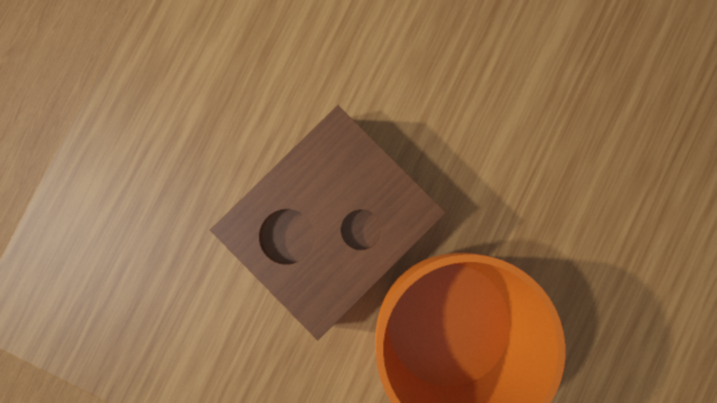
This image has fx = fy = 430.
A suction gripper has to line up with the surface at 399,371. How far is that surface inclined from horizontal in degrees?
~79 degrees.
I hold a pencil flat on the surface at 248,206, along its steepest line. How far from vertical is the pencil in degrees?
~90 degrees.
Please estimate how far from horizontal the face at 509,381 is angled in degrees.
~81 degrees.
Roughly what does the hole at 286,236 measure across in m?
~0.038 meters.
